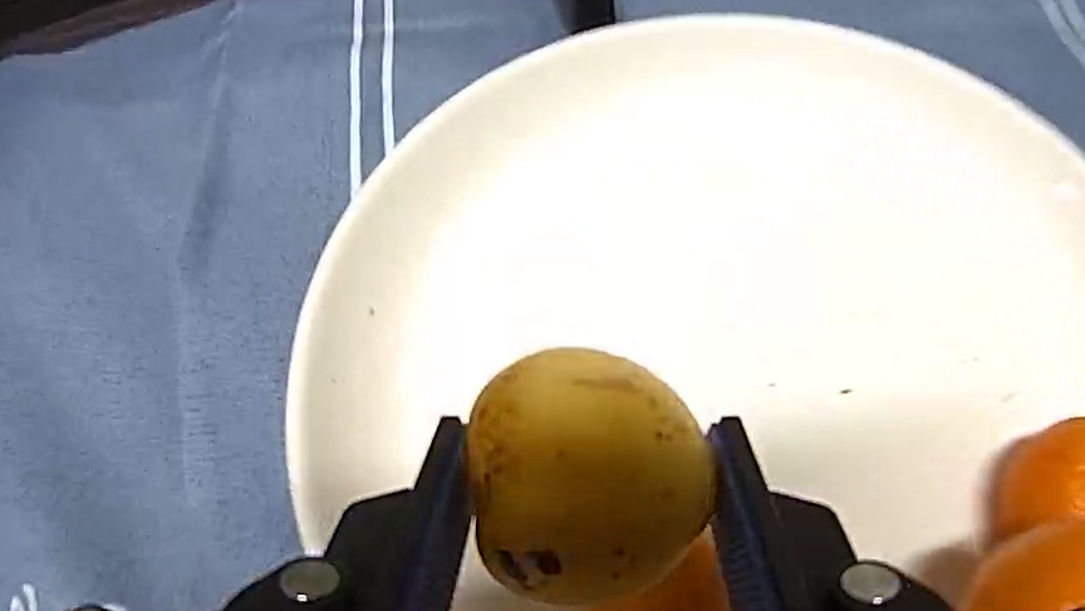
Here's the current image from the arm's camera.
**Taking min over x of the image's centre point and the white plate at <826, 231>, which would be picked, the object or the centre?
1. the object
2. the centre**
2

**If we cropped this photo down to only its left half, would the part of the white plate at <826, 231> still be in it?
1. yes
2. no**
2

